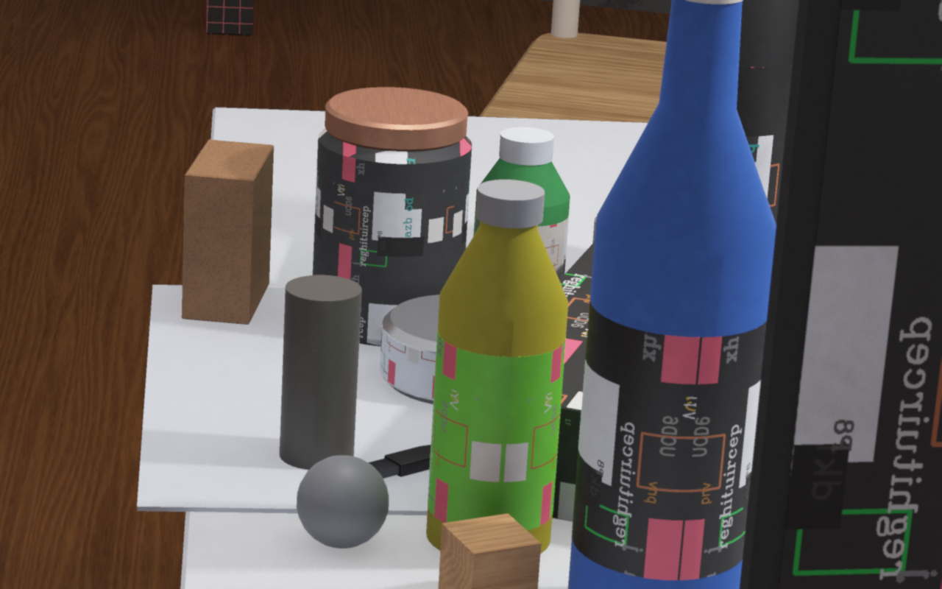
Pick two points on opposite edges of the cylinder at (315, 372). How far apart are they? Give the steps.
Actual size ~ 3.6 cm
Opposite edges: (282, 371), (357, 374)
Size in pixels = sqrt((357 - 282)**2 + (374 - 371)**2) = 75 px
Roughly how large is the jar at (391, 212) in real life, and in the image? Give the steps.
Actual size ~ 12.8 cm
Opposite edges: (388, 312), (397, 87)
Size in pixels = sqrt((397 - 388)**2 + (312 - 87)**2) = 225 px
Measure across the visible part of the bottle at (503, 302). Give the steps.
Actual size ~ 15.3 cm
Opposite edges: (490, 515), (511, 180)
Size in pixels = sqrt((511 - 490)**2 + (515 - 180)**2) = 336 px
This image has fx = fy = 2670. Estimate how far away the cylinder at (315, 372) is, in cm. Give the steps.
Distance from the camera = focal length * actual size / size in pixels = 2670 * 3.6 / 75 = 128.2 cm
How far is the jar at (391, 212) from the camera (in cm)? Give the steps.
Distance from the camera = focal length * actual size / size in pixels = 2670 * 12.8 / 225 = 151.9 cm
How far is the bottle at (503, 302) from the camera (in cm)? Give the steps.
Distance from the camera = focal length * actual size / size in pixels = 2670 * 15.3 / 336 = 121.6 cm
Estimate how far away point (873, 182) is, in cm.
72.6
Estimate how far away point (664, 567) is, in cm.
112.8
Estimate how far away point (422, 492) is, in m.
1.29
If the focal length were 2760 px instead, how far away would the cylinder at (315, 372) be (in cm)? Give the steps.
Distance from the camera = focal length * actual size / size in pixels = 2760 * 3.6 / 75 = 132.5 cm
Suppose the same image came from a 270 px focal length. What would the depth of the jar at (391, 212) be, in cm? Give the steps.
Distance from the camera = focal length * actual size / size in pixels = 270 * 12.8 / 225 = 15.4 cm
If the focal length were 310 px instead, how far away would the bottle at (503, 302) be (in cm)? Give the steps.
Distance from the camera = focal length * actual size / size in pixels = 310 * 15.3 / 336 = 14.1 cm
